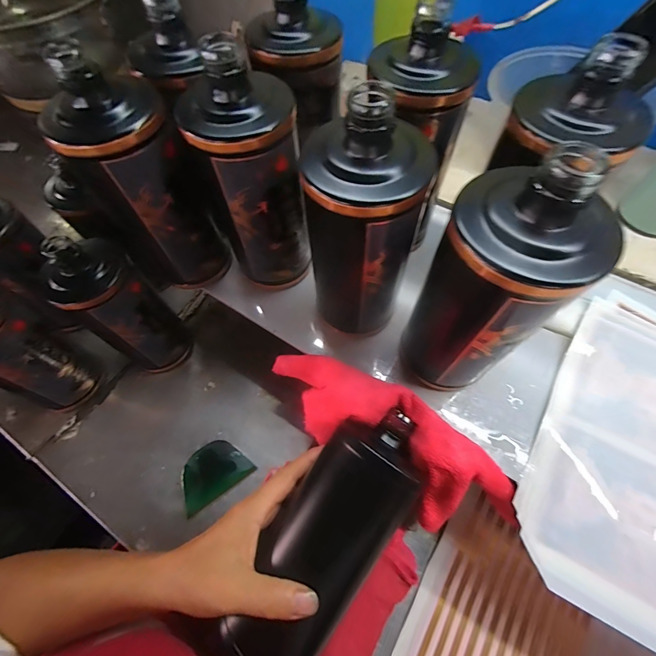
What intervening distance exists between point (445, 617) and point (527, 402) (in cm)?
22.3

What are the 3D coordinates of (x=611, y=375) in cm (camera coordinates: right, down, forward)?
(25.2, 4.2, 28.6)

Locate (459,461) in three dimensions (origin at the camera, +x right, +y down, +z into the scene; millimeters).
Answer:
(98, 99, 240)

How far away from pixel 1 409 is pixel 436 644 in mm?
562

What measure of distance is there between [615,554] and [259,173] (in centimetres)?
37.3

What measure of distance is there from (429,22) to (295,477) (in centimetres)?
33.8

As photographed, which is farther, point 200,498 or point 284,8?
point 200,498

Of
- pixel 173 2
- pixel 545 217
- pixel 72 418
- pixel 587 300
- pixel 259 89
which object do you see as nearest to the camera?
pixel 545 217

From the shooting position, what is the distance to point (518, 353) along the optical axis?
0.991 ft

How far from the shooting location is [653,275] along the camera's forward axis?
1.070 feet

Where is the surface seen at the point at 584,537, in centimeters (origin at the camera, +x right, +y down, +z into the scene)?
(18.9, 15.4, 23.7)

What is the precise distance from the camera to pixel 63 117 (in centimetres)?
21.4

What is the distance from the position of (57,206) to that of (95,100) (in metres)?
0.21

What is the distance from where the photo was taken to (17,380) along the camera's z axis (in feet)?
1.09

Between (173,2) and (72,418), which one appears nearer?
(173,2)

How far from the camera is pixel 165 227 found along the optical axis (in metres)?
0.27

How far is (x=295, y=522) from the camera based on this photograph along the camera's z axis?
24.2cm

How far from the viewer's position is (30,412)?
407 millimetres

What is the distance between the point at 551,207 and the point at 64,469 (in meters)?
0.52

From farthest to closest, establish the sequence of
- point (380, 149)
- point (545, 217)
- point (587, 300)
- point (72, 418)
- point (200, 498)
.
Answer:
point (72, 418), point (200, 498), point (587, 300), point (380, 149), point (545, 217)

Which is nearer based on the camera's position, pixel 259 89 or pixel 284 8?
pixel 259 89

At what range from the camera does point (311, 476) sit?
0.25 m

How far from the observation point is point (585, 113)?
19.6 centimetres
